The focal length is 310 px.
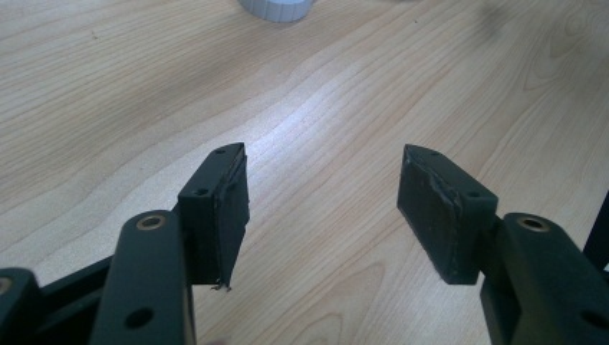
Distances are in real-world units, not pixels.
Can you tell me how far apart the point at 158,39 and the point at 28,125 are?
0.09 metres

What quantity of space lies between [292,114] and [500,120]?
0.566ft

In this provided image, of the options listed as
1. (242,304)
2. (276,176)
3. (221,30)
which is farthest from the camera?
(221,30)

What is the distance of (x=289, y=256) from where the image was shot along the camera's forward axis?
16.2 centimetres

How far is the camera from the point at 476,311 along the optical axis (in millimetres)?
177

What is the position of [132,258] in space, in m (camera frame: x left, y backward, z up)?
(0.035, -0.063, -0.017)

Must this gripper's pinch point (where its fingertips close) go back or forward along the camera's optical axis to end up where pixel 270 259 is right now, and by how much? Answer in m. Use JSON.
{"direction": "forward", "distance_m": 0.051}

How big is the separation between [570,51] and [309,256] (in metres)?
0.36

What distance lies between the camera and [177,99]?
0.18 meters

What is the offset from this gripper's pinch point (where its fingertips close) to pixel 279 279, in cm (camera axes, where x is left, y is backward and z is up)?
(1.7, -4.8, -5.8)

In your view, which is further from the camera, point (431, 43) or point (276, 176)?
point (431, 43)

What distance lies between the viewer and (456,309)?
174 millimetres

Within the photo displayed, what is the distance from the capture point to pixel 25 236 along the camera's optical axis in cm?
13.5

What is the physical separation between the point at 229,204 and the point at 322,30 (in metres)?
0.19

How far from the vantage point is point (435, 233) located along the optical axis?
89mm

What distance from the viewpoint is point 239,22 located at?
21.5 centimetres

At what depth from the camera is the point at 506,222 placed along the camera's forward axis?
0.07 m

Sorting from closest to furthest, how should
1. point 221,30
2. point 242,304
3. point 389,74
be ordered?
point 242,304 → point 221,30 → point 389,74

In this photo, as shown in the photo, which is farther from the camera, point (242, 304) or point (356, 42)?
point (356, 42)

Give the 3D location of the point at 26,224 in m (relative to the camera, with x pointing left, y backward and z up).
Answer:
(0.123, -0.137, -0.023)

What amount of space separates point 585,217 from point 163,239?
290 millimetres

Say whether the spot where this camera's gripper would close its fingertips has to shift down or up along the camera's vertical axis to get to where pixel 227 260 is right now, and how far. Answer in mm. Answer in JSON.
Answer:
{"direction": "down", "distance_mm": 29}

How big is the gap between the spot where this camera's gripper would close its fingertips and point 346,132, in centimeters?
10.0

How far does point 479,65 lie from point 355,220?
0.19 m

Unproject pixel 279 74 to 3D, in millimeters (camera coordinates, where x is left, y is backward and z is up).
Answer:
(17, -207, 65)

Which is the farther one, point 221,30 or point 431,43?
point 431,43

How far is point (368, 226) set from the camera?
0.591 ft
